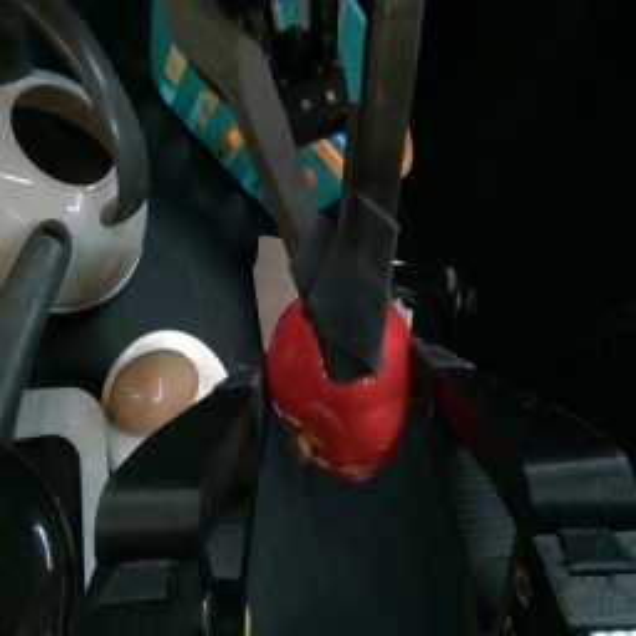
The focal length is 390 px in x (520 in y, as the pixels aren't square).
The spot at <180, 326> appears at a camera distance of 13.8 inches.
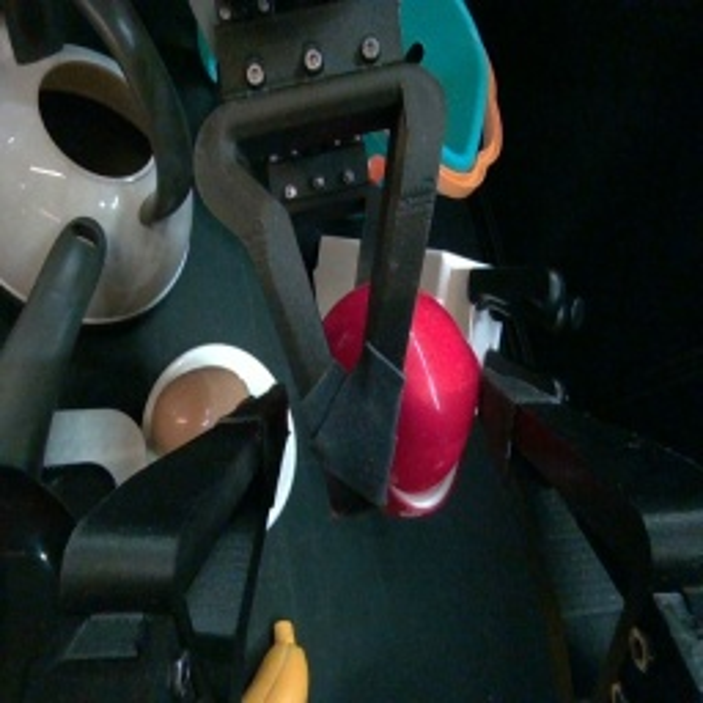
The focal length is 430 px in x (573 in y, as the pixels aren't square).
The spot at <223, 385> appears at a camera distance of 10.9 inches.
